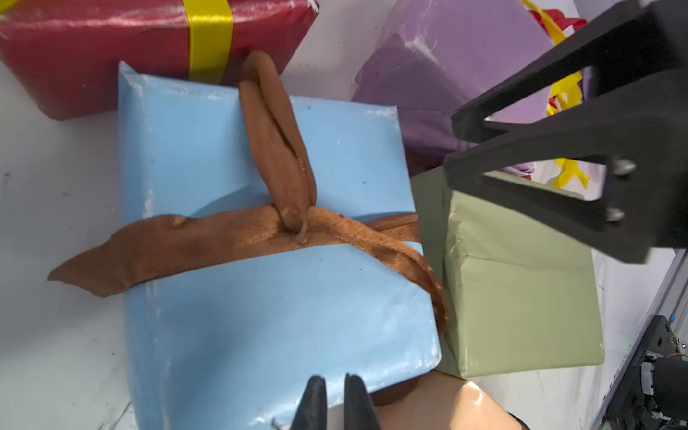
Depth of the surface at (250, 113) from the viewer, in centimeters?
13.2 centimeters.
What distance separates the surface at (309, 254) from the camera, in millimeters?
140 millimeters.
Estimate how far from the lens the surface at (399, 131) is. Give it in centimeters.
17.8 centimeters.
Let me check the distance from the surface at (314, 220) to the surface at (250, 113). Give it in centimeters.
4.9 centimeters.
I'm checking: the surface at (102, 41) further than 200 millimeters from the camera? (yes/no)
No.
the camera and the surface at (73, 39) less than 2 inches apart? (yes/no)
No.
